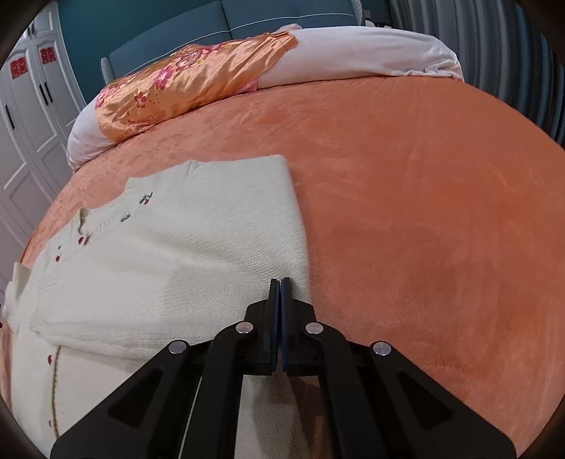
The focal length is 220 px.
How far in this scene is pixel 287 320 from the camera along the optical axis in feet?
0.272

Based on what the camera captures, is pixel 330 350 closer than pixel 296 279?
Yes

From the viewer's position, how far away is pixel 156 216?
17.0 cm

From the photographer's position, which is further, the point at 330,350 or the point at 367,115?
the point at 367,115

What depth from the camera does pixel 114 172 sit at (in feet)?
1.110

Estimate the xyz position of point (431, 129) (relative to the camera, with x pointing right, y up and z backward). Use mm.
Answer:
(184, 124, -200)

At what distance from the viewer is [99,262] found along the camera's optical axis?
0.150 meters

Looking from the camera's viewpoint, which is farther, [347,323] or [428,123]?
[428,123]

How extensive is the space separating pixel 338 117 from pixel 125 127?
0.719 meters

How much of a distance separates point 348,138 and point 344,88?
28.4 centimetres

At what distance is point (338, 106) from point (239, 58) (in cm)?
36.8

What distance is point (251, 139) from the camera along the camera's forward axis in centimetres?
24.6

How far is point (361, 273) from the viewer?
0.107 m

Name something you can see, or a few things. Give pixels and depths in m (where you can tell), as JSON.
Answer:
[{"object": "blue headboard", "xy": [230, 21]}, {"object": "white pillow", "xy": [371, 53], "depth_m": 0.432}, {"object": "cream knit cardigan", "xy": [184, 254], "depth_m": 0.137}, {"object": "orange bed cover", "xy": [423, 211], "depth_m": 0.123}, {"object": "orange floral pillow", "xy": [190, 84], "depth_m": 0.475}]

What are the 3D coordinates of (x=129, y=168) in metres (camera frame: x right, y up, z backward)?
(-0.287, 0.114, -0.317)

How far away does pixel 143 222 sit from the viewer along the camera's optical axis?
0.169 m

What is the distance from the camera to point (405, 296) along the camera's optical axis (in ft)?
0.301

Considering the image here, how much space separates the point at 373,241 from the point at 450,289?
2.14 inches
